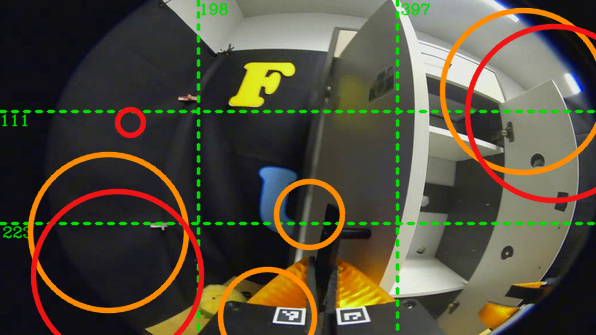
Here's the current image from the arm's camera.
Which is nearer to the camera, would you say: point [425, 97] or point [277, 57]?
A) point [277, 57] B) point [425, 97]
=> B
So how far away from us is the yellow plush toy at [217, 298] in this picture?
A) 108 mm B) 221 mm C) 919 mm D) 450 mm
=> D
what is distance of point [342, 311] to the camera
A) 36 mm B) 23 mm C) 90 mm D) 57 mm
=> D
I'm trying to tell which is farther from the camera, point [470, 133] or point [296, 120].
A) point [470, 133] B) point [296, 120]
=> B
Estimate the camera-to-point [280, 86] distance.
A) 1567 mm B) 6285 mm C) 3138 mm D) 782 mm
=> D
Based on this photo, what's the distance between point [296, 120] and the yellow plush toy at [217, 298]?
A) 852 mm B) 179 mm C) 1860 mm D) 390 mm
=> A
